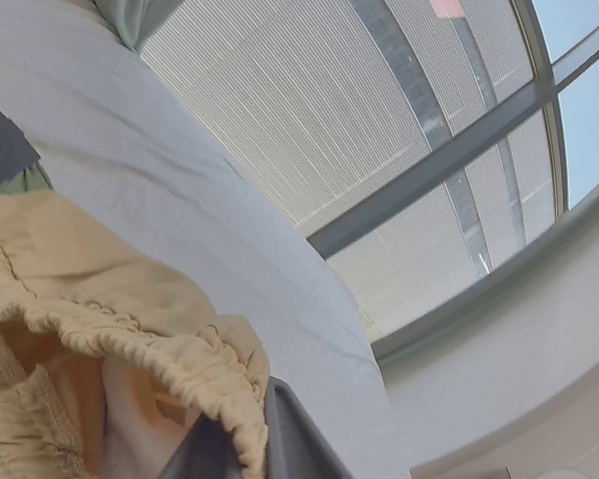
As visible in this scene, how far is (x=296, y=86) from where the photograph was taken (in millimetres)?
1181

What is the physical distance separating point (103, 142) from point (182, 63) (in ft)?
2.546

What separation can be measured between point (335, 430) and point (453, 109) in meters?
1.519

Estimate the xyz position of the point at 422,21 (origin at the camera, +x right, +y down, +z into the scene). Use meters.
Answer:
(0.587, -0.949, 1.103)

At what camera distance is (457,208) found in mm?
1637

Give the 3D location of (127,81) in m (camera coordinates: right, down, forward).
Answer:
(-0.467, -0.443, 0.669)

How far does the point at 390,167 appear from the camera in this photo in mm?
1535

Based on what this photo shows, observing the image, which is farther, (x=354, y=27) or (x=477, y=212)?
(x=477, y=212)

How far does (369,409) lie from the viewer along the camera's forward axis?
36.48 inches

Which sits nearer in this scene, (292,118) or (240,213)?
(240,213)

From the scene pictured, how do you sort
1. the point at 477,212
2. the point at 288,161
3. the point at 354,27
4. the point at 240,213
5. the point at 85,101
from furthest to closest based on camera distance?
the point at 477,212
the point at 288,161
the point at 354,27
the point at 240,213
the point at 85,101

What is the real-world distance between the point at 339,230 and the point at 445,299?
3.455 feet

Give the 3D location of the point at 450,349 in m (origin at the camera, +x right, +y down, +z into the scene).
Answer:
(1.046, 0.743, 1.902)

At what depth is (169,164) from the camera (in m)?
0.643

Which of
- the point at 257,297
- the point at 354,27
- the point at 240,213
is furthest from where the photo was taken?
the point at 354,27

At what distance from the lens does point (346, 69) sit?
1183mm

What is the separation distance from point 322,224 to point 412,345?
44.23 inches

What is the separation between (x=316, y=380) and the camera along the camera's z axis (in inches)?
27.91

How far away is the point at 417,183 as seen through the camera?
4.844 feet

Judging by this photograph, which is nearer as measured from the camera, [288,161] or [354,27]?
[354,27]

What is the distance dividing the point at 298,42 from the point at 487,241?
5.445 feet

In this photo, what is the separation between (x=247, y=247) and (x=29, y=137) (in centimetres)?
57.3

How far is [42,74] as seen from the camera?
14.21 inches
